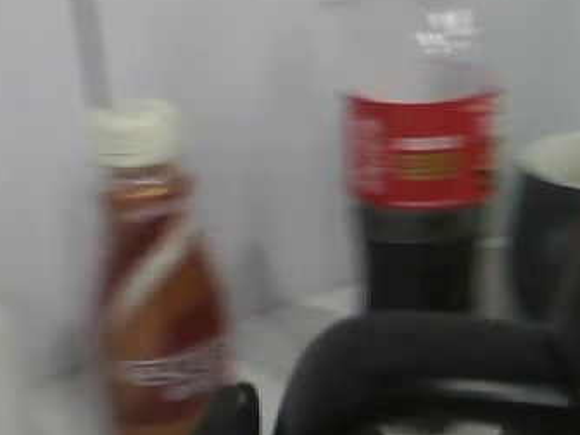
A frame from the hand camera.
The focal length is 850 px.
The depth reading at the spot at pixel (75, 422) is 411mm.
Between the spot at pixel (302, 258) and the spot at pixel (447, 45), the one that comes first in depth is the spot at pixel (447, 45).
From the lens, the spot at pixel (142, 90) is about 414mm away.
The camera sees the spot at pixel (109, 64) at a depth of 401mm.
